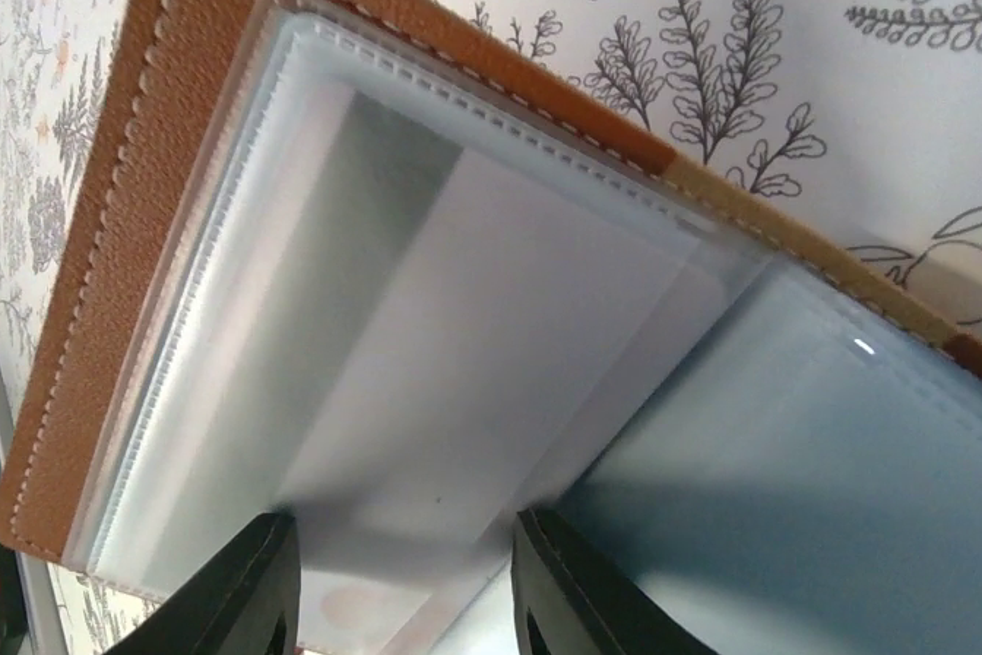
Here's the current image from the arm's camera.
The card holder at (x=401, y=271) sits 4.7 centimetres from the gripper's fingertips.
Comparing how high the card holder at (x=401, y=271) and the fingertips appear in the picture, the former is higher.
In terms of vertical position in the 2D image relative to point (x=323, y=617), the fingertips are further up.
